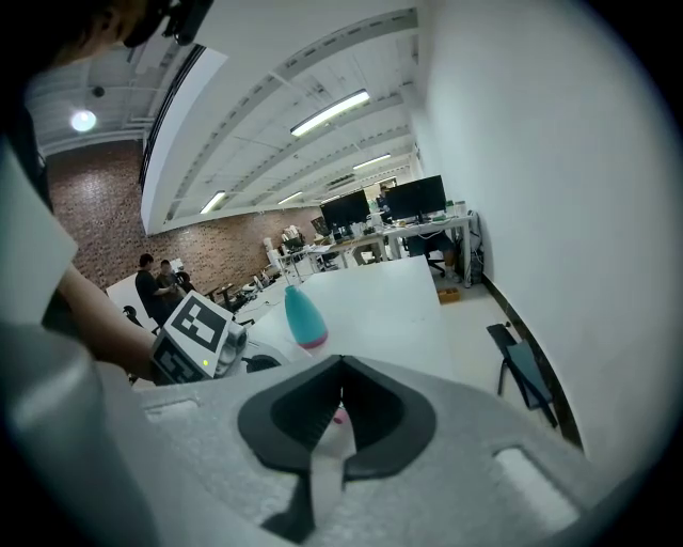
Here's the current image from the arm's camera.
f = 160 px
In this image, the depth of the spot at (252, 174) is roughly 3093 millimetres.
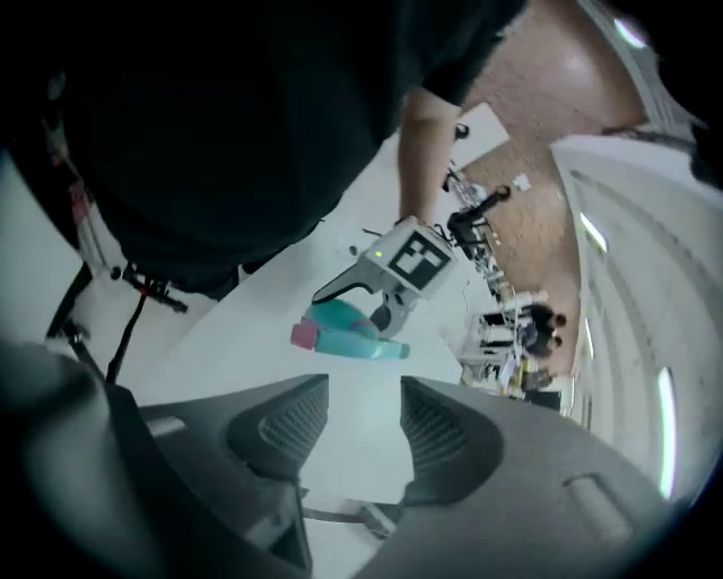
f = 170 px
In this image, the depth of the spot at (497, 299) is roughly 3579 millimetres.
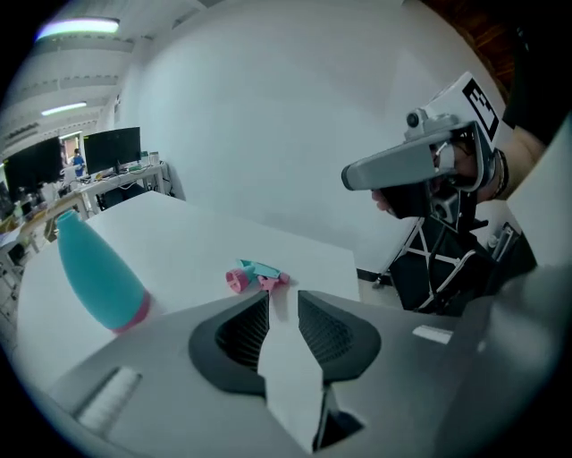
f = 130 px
In this image, the depth of the spot at (362, 191) is roughly 814 millimetres.
